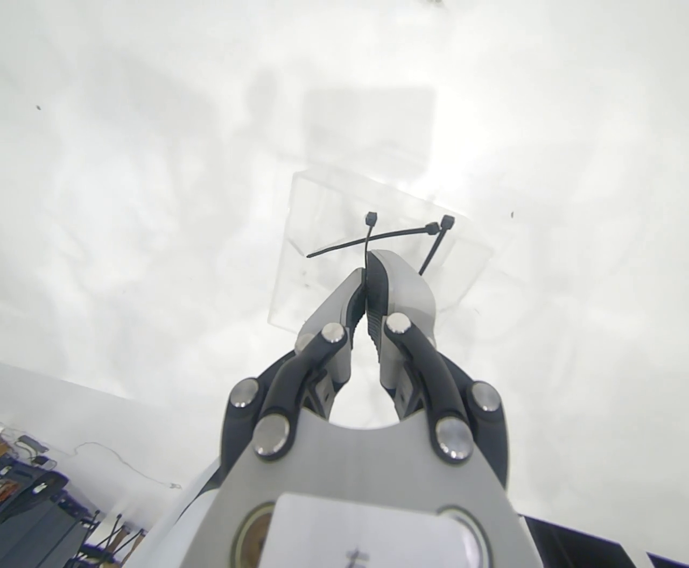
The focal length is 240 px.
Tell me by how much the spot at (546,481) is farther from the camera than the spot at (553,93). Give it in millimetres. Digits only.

135

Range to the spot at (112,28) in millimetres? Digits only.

122

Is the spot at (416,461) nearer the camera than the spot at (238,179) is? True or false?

True.

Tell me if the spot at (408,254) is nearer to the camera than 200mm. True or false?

True.

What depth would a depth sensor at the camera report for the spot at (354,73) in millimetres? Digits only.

116

